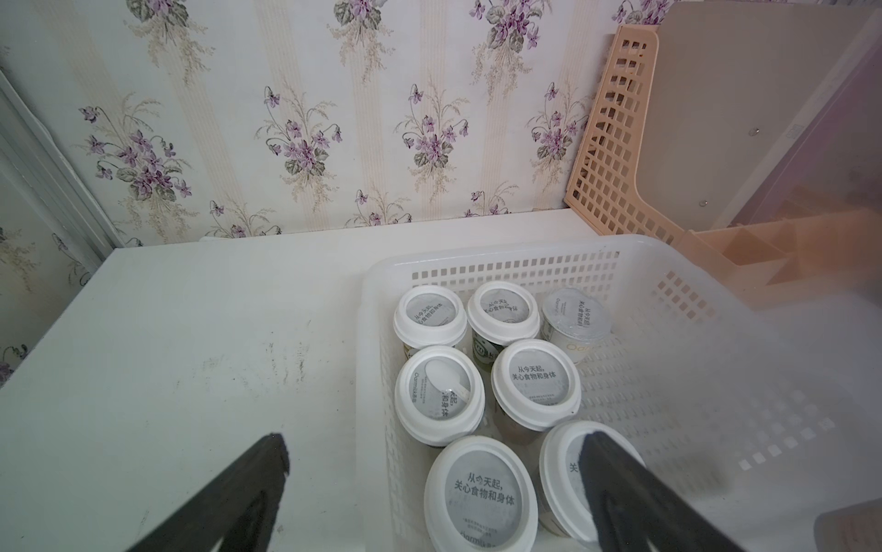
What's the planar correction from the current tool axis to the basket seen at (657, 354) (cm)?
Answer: right: 25.3; down: 15.0
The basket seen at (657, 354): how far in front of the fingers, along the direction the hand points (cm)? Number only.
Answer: 21.2
